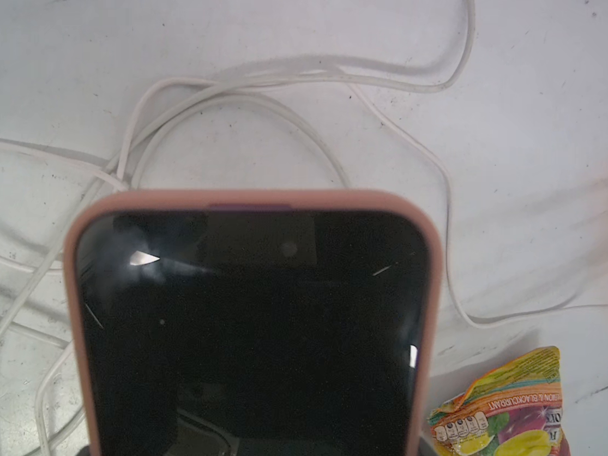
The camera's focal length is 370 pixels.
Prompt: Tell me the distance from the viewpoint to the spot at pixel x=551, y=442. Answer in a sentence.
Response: The estimated depth of the spot at pixel x=551, y=442 from the camera is 33cm.

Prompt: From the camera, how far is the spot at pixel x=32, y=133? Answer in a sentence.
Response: The range from the camera to the spot at pixel x=32, y=133 is 19cm.

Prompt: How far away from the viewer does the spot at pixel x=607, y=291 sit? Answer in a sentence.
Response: In camera coordinates, the spot at pixel x=607, y=291 has a depth of 40cm.

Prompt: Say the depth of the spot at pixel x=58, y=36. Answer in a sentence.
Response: The spot at pixel x=58, y=36 has a depth from the camera of 19cm.

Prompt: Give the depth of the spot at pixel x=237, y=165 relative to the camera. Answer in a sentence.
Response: In this image, the depth of the spot at pixel x=237, y=165 is roughly 24cm.

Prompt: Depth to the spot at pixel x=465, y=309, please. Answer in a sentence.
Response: Measured from the camera, the spot at pixel x=465, y=309 is 33cm away.

